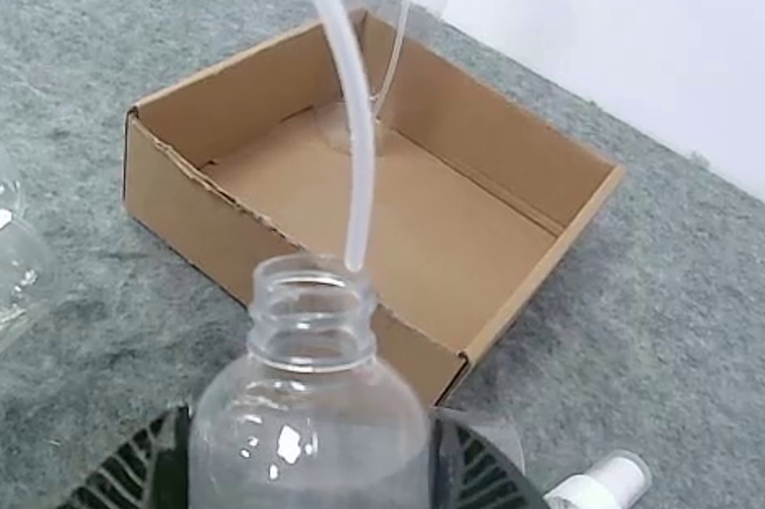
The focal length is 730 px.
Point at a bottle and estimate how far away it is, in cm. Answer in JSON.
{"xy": [308, 435], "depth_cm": 11.7}
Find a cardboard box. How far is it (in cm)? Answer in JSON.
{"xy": [485, 192], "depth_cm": 38.1}
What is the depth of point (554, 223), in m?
0.366
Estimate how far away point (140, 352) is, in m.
0.278
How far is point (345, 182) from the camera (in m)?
0.363
